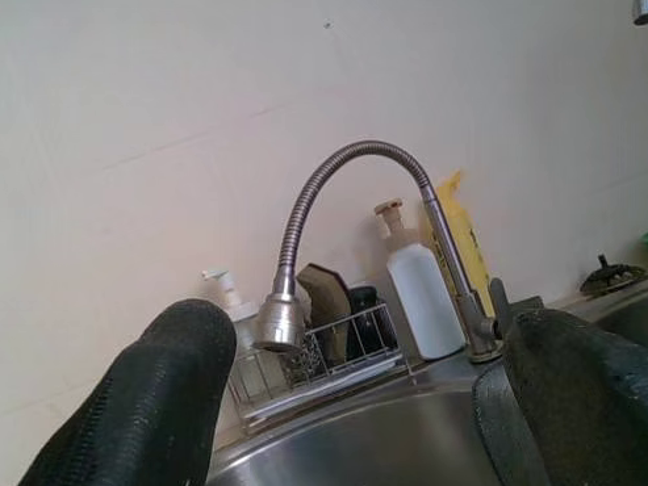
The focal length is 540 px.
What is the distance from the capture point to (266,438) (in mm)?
535

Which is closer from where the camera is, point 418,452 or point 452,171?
point 418,452

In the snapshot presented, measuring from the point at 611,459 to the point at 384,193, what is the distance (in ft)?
1.936

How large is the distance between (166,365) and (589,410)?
0.193ft

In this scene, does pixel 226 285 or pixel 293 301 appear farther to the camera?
pixel 226 285

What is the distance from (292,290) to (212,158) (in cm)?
28.3

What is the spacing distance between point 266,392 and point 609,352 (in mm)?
540

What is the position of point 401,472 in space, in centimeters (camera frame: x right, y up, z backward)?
(7.6, -22.7, -51.4)

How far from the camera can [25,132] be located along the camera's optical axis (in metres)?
0.617

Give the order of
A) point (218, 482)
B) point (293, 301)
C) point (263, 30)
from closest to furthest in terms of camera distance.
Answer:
point (293, 301), point (218, 482), point (263, 30)

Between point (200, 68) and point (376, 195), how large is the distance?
255 mm

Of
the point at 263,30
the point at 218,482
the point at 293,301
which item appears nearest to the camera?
the point at 293,301

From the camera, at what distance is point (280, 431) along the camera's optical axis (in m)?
0.539

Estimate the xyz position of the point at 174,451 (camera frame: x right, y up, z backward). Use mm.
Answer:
(-20, -27, -69)

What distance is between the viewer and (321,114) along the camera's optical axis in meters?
0.649

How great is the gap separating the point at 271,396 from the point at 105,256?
24.8 cm

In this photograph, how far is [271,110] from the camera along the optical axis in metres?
0.644

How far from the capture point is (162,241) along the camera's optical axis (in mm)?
623

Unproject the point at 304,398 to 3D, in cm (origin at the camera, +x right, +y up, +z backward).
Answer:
(-2.1, -16.5, -55.9)

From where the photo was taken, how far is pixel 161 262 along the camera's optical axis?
62.1 centimetres

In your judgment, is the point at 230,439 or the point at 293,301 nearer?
the point at 293,301

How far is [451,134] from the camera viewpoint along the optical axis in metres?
0.660

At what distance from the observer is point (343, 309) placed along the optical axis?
1.860 feet
